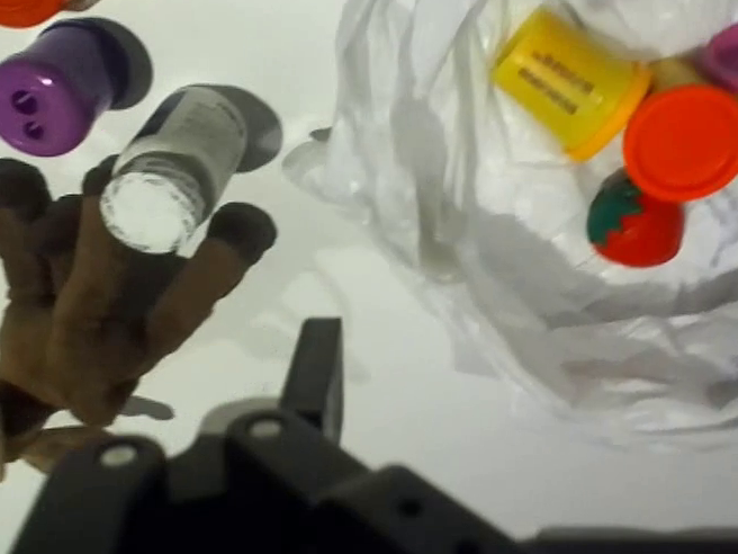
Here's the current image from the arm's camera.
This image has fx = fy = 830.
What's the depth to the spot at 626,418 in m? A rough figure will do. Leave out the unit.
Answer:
0.37
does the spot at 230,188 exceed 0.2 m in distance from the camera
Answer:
Yes
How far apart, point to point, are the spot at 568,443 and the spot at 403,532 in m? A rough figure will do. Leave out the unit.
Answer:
0.45
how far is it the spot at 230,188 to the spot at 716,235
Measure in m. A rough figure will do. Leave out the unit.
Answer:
0.25
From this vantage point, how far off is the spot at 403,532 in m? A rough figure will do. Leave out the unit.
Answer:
0.09
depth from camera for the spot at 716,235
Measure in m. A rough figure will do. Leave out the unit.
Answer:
0.42
